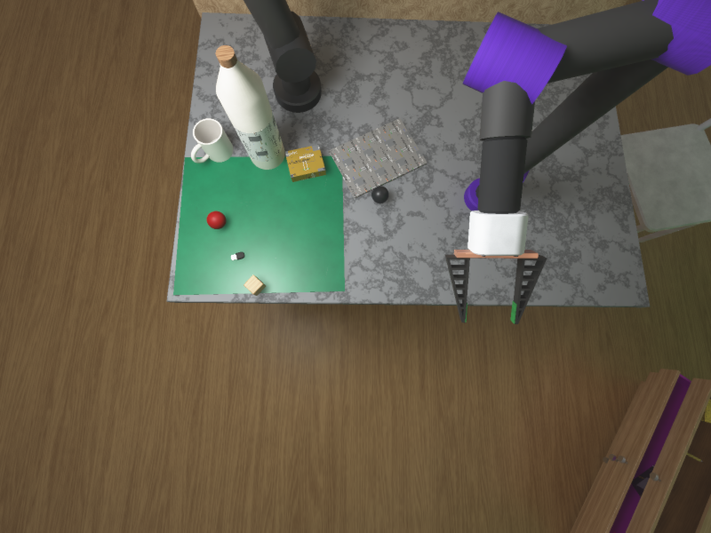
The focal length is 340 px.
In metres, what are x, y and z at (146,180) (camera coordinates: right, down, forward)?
(-1.140, -0.467, 1.828)

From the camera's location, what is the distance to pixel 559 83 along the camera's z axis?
0.93m

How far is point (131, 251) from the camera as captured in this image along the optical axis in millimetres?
1746

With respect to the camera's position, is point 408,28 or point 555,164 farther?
point 408,28

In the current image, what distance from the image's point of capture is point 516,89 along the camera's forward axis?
32.0cm

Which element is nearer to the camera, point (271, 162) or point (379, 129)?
point (271, 162)

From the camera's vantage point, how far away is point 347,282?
797 millimetres

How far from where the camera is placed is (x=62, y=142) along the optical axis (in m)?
1.86

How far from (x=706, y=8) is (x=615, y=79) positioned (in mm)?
90

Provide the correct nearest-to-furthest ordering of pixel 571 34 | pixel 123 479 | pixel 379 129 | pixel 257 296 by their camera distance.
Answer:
pixel 571 34 < pixel 257 296 < pixel 379 129 < pixel 123 479

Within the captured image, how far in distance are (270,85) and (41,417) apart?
1.85m

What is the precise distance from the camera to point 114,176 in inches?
71.97

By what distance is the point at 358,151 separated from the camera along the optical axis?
0.86 meters

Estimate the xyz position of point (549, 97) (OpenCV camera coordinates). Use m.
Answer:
(0.531, -0.463, 0.917)

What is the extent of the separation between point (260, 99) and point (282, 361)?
4.275 ft

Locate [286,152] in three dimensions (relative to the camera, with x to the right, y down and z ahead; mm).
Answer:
(-170, -282, 829)

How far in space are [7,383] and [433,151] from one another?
85.51 inches

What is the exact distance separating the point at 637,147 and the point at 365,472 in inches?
73.87

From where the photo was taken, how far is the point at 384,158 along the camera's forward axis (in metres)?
0.85

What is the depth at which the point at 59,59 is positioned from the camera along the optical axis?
6.448 feet

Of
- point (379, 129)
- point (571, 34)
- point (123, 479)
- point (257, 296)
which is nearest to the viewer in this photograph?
point (571, 34)

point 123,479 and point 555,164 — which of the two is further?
point 123,479

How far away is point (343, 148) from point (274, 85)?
241 millimetres
